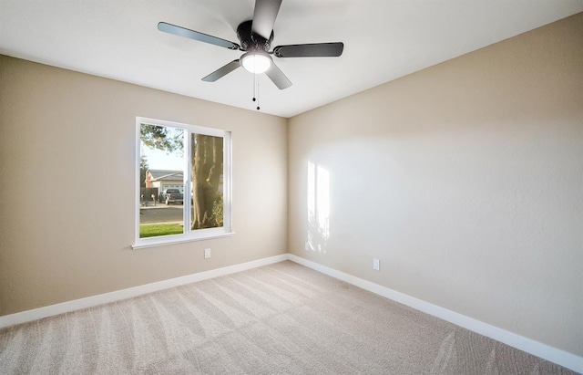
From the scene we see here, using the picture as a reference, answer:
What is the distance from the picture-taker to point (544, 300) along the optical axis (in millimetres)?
1887

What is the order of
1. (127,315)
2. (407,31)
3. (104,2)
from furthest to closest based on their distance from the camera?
(127,315)
(407,31)
(104,2)

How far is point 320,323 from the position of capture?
2.37 m

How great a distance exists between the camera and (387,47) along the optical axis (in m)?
2.20

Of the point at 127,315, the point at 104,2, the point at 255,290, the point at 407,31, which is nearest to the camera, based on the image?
the point at 104,2

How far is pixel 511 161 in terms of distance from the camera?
205 cm

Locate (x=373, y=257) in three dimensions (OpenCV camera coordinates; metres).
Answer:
(1.01, 0.87, 3.06)

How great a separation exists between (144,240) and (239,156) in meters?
1.71

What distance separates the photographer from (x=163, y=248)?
315 cm

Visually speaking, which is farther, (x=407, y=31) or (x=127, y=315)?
(x=127, y=315)

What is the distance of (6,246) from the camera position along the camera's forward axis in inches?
91.3

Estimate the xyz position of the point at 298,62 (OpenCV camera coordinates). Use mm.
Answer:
(67, -1231, 2424)

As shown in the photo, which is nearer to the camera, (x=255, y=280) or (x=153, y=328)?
(x=153, y=328)

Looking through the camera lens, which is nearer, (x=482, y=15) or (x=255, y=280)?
(x=482, y=15)

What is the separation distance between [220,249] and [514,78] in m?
3.76

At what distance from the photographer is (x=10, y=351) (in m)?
1.96

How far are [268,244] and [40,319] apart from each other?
2.72 m

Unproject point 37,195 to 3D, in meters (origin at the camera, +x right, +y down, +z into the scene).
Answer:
(-2.53, 0.08, 2.45)

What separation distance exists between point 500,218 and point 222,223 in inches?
131

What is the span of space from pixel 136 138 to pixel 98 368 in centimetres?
231

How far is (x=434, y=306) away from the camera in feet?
8.19

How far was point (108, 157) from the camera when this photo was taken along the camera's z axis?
281 cm

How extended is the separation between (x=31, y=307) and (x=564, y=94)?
497 cm
